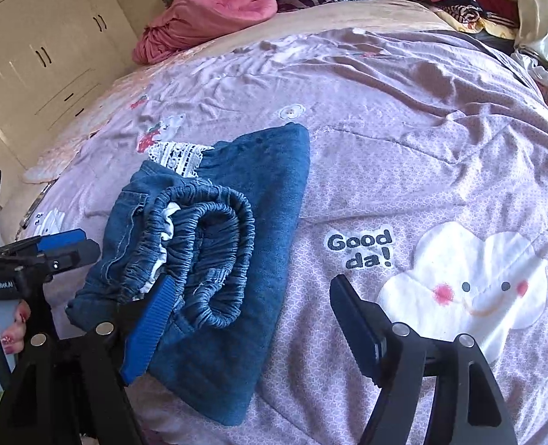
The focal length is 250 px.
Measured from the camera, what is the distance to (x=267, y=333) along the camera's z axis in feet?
0.454

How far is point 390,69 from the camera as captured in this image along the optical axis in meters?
0.298

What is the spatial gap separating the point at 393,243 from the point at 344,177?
6.9 cm

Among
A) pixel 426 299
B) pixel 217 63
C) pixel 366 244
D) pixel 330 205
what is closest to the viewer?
pixel 426 299

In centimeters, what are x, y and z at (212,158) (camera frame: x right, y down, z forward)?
(-5.7, -6.0, 22.6)

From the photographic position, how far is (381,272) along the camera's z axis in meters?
0.145

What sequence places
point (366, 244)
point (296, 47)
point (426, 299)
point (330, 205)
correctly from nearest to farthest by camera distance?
point (426, 299), point (366, 244), point (330, 205), point (296, 47)

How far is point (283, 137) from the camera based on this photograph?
205mm

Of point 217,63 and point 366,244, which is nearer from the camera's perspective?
point 366,244

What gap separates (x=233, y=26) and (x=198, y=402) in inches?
55.37

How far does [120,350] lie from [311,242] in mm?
135

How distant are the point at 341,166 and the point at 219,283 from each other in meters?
0.138

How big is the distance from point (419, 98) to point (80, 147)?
0.807 meters

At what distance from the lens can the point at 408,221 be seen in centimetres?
16.1

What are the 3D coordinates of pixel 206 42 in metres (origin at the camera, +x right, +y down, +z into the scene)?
(-0.352, -0.987, 1.083)

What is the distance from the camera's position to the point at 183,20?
0.993 m

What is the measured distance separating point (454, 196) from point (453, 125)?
92 mm

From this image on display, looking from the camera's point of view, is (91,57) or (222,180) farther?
(91,57)

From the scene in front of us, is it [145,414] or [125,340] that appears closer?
[125,340]

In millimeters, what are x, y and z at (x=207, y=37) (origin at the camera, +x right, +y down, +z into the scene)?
(-336, -992, 1045)

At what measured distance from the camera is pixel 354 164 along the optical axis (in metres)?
0.202

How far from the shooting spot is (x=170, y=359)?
13.6 cm

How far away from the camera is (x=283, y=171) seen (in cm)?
18.6
